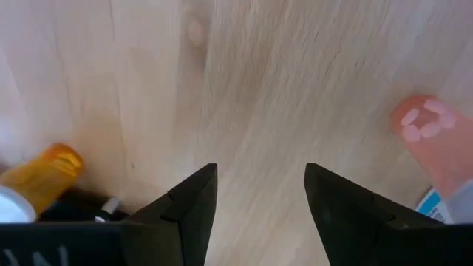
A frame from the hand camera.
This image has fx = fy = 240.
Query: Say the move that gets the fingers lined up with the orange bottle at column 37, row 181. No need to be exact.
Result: Shift 18 centimeters to the left and 5 centimeters down.
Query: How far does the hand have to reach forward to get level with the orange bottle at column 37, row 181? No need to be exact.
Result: About 8 centimeters along the axis.
